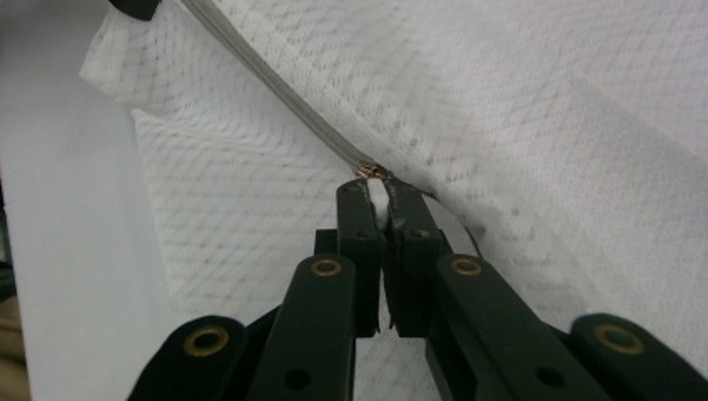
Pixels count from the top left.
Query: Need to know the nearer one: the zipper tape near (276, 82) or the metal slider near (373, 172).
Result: metal slider
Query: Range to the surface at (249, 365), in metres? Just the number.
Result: 0.058
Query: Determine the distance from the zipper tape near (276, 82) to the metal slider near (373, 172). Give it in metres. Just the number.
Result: 0.056
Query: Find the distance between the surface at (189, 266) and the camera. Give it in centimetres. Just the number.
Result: 14.0
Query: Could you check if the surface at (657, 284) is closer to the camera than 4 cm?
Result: No.
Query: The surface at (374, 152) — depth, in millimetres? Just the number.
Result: 115
